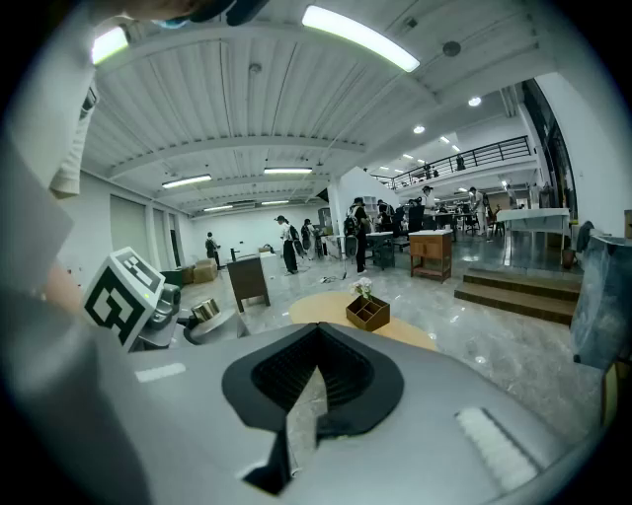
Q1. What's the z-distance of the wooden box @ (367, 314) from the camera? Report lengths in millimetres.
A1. Roughly 696 mm.

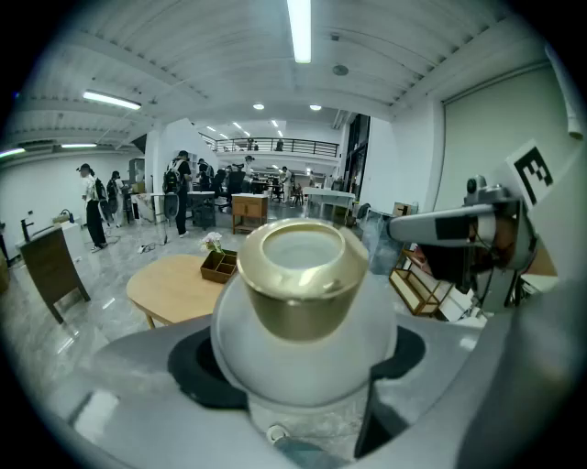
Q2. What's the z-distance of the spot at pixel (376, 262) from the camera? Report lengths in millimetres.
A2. Roughly 1579 mm.

